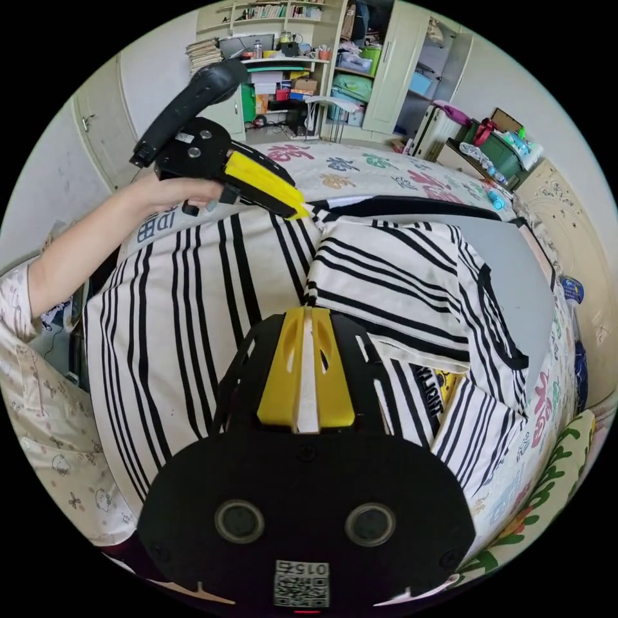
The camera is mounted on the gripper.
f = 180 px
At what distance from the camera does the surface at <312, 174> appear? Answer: 0.407 m.
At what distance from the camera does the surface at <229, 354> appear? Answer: 0.230 m.
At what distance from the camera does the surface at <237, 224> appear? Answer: 0.308 m.
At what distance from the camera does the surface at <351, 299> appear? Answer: 0.266 m.
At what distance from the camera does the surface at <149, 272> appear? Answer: 0.262 m.
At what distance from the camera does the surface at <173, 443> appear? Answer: 0.177 m.
